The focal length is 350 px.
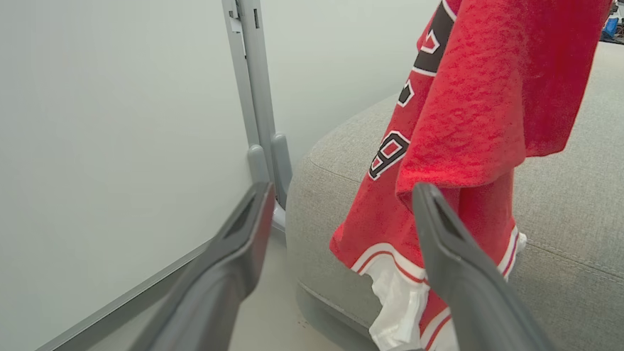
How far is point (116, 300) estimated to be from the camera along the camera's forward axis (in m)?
0.637

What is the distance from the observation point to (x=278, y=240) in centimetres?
84.0

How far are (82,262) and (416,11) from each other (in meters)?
1.079

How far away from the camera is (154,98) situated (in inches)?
23.14

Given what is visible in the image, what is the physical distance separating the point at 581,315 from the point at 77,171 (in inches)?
26.19

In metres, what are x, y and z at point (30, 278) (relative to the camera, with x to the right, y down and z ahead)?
(-0.428, 0.156, 0.522)

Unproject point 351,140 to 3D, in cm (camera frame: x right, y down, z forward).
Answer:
(5.8, -5.2, 50.5)

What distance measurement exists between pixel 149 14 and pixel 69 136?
0.217 meters

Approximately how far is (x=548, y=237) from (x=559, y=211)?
0.110 feet

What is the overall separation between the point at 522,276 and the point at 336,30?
0.711 meters

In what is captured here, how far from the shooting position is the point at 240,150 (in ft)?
2.444

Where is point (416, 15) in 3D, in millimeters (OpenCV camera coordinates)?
(327, -499, 1077)

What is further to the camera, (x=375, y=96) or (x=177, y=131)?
(x=375, y=96)

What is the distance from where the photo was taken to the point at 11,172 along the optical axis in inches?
18.65

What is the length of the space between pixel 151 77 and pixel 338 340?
54.9cm

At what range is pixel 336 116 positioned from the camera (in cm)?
94.8

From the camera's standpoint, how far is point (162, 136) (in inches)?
24.24

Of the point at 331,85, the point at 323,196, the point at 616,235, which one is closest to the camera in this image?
the point at 616,235

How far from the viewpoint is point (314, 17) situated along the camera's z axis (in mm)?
788

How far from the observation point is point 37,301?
53.7cm

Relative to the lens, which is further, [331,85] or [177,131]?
[331,85]

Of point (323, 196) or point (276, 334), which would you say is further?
point (276, 334)

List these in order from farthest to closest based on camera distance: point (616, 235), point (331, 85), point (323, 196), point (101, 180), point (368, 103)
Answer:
point (368, 103) > point (331, 85) > point (101, 180) > point (323, 196) > point (616, 235)
